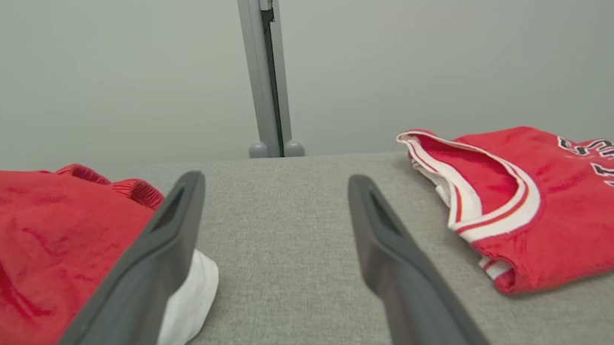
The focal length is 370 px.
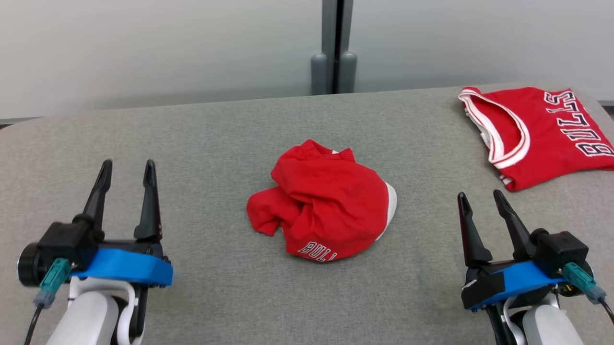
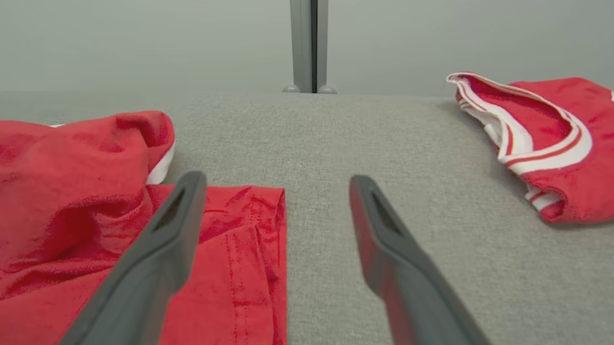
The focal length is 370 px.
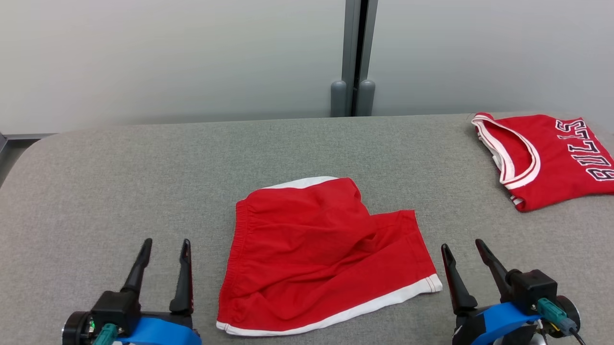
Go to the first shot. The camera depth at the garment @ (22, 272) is 17.0 cm.
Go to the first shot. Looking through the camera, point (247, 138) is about 71.5 cm away.
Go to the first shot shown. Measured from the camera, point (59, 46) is 63.5 cm away.
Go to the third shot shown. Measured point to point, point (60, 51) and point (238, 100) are 59.2 cm apart.
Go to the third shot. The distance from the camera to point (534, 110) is 32.2 cm.
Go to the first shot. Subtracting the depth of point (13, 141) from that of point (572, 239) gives -50.6 cm.
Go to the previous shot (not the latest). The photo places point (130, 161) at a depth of 19.1 cm.
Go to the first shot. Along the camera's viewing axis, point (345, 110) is 67.6 cm out.
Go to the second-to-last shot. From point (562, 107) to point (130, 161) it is 34.2 cm.
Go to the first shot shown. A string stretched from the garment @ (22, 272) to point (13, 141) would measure 77.6 cm.
